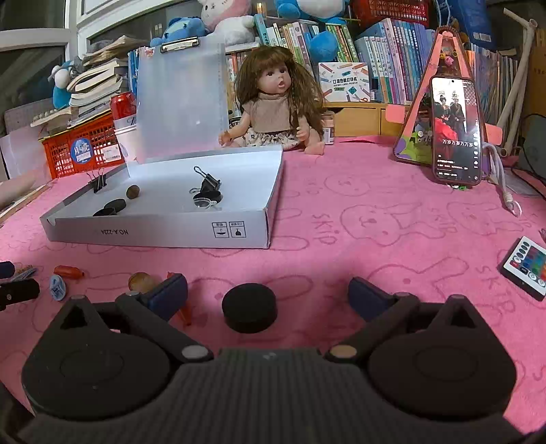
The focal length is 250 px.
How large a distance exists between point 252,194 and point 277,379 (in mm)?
266

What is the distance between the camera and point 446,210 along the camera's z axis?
241 millimetres

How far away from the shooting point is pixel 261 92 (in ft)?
1.547

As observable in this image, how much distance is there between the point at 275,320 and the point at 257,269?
52 millimetres

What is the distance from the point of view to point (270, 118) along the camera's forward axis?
0.491 metres

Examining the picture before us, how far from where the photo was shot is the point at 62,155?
0.602 m

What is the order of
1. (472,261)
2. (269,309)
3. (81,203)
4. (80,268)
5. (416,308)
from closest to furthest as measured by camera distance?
1. (416,308)
2. (269,309)
3. (472,261)
4. (80,268)
5. (81,203)

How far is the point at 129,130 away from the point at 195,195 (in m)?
0.358

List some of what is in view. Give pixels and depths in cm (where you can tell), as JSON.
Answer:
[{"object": "black disc", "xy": [249, 307], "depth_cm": 14.4}, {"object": "walnut", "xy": [141, 282], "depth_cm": 16.0}, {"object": "remote", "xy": [526, 266]}, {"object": "stand", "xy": [417, 126], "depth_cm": 35.9}, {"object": "grey open box", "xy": [164, 232], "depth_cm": 21.1}]

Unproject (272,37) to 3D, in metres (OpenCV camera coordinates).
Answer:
(0.006, -0.446, 0.516)

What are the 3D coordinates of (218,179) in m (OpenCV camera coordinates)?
(-0.074, -0.055, 0.362)

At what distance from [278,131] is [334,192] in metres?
0.251

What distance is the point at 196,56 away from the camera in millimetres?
504

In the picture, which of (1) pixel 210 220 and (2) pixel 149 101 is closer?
(1) pixel 210 220

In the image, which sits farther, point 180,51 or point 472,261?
point 180,51

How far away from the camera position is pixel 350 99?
528 millimetres

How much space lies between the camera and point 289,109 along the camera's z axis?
1.559 ft

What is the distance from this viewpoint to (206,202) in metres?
0.289
